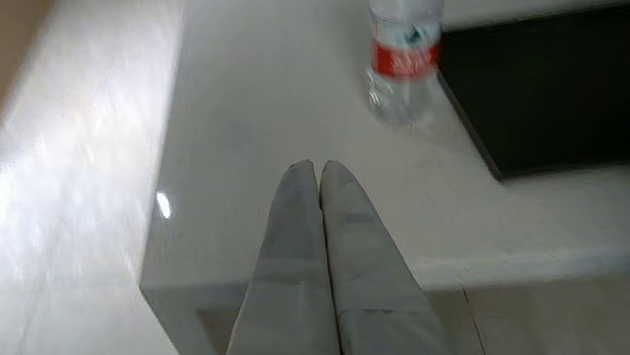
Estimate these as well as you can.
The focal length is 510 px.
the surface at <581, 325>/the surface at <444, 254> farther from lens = The surface at <581, 325>.
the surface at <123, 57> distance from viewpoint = 8.0 feet.
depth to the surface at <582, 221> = 1.5 feet.
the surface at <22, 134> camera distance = 6.7 feet.
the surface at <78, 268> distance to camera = 5.0 feet.
